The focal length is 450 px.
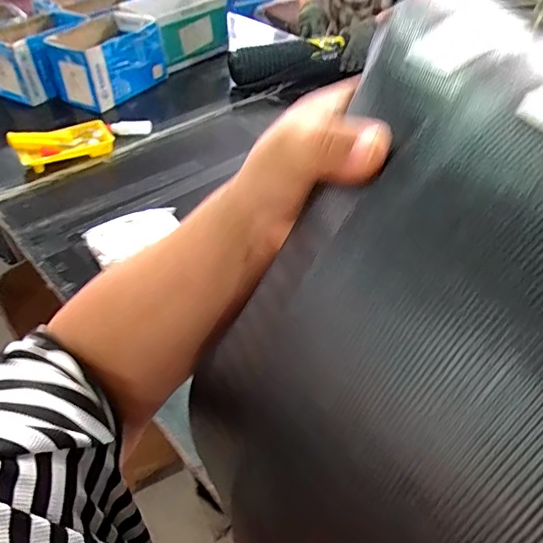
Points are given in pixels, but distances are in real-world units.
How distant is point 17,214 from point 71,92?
0.35 m

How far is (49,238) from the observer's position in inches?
33.59

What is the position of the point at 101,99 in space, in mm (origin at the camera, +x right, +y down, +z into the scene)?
(-416, -420, 1108)

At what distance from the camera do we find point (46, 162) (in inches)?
37.01

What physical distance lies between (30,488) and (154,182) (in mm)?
783

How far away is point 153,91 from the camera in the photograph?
126.8 cm

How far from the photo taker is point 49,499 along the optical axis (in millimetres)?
222

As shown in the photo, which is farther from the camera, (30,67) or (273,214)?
(30,67)

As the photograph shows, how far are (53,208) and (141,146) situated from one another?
0.816 feet

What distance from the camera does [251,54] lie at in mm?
1230

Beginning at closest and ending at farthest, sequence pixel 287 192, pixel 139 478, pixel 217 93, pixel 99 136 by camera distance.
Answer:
1. pixel 287 192
2. pixel 99 136
3. pixel 139 478
4. pixel 217 93

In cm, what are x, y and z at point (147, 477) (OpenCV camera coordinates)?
(-35.7, 59.0, 129.0)

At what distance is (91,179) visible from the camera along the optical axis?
38.51 inches

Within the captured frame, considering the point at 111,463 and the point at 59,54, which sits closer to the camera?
the point at 111,463

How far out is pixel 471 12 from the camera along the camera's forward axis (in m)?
0.21

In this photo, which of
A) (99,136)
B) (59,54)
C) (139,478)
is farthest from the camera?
(139,478)

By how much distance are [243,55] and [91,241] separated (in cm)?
71.5

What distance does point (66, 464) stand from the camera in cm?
24.1

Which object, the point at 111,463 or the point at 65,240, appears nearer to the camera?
the point at 111,463

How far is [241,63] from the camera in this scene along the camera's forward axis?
1.23 meters

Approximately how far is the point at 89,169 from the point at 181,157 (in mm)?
262

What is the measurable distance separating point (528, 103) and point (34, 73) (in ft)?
3.87

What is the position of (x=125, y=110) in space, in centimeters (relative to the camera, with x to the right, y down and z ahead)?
(-38.6, -42.5, 119.6)
